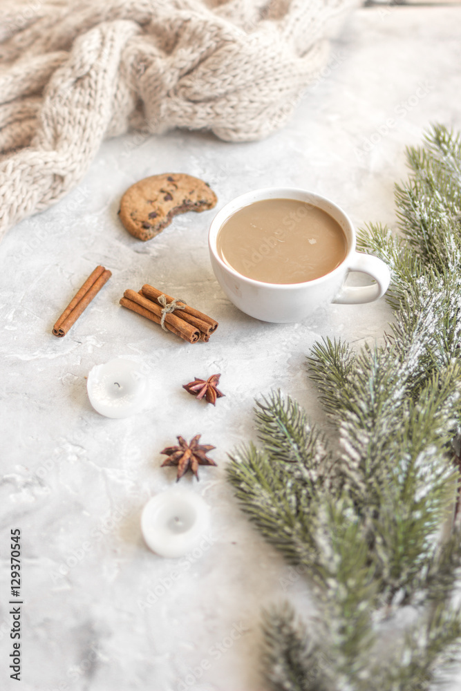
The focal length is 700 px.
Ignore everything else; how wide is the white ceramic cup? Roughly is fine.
113 millimeters
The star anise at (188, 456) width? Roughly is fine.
32 millimeters
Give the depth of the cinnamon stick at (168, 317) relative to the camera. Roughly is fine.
465 millimeters
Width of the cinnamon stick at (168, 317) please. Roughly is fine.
11 millimeters
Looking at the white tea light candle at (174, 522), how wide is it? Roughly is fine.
39 millimeters
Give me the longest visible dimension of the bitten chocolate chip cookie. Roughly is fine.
71 millimeters
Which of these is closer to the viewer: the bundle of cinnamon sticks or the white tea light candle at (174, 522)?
the white tea light candle
